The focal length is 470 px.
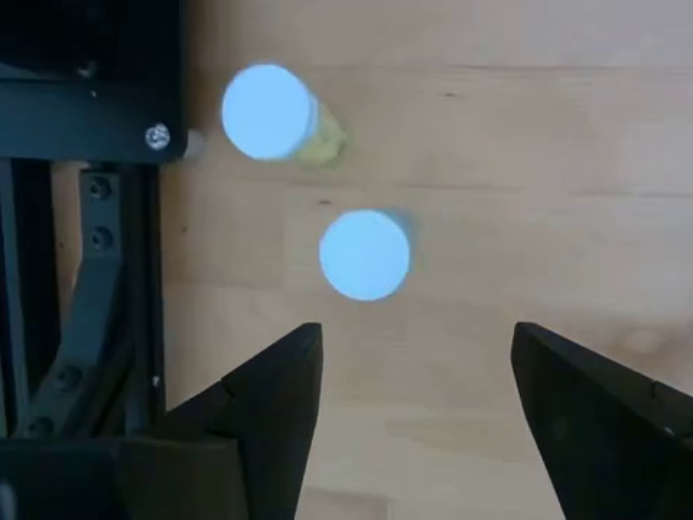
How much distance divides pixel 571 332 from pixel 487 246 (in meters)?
0.05

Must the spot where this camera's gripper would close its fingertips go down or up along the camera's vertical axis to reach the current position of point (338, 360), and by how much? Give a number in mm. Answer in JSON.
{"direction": "down", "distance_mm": 25}

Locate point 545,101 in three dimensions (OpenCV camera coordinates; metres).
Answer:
(0.078, -0.062, 0.178)

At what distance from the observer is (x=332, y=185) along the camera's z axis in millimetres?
200

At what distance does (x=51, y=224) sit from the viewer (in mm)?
227

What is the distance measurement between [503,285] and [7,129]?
0.700 feet

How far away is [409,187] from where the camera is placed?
19.4 centimetres

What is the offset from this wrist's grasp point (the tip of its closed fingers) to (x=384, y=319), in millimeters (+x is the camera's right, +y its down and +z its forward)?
(2, 6, 94)

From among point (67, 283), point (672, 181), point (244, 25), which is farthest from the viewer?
point (67, 283)

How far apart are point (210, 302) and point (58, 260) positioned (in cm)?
7.9

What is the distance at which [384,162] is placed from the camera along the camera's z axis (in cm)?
19.4

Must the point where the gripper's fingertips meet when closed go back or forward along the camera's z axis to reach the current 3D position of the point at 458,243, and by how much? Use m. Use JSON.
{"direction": "forward", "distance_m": 0.084}

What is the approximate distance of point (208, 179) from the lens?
211 mm

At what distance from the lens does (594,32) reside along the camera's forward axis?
172 millimetres

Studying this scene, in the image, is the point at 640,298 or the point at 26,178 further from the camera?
the point at 26,178

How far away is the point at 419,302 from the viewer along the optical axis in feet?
0.65

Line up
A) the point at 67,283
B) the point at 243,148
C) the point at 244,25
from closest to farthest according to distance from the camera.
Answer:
the point at 243,148 → the point at 244,25 → the point at 67,283

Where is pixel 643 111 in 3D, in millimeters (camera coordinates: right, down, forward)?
(113, -56, 172)

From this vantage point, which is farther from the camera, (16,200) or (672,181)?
(16,200)

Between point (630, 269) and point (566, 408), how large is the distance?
0.13m

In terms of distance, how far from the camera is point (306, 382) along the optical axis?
0.10 metres

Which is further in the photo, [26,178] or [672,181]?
[26,178]

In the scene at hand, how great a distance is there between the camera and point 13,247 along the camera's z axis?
0.690 ft

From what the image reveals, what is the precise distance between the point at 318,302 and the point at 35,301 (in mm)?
131

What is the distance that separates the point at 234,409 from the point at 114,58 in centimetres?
17.0

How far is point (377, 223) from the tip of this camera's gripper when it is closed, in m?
0.04

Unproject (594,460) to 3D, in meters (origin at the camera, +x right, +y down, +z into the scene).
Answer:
(0.039, 0.031, 0.070)
